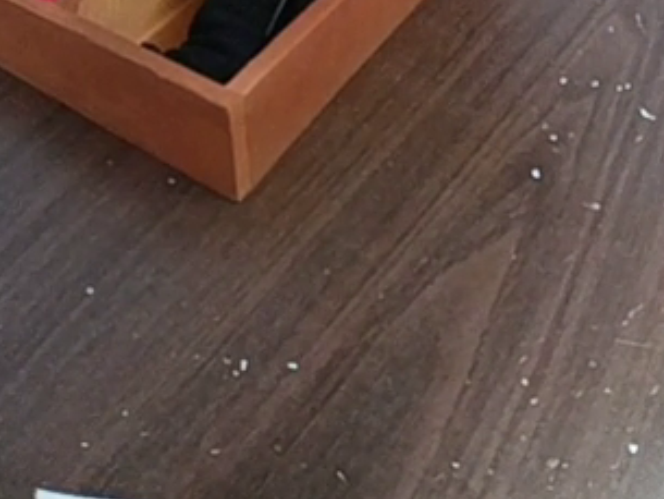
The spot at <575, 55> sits 12.0 in from the camera.
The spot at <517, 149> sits 10.8 in from the camera.
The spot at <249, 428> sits 8.4 in from the camera.
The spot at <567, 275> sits 9.6 in from the camera.
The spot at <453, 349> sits 9.0 in from the camera.
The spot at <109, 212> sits 9.9 in from the camera.
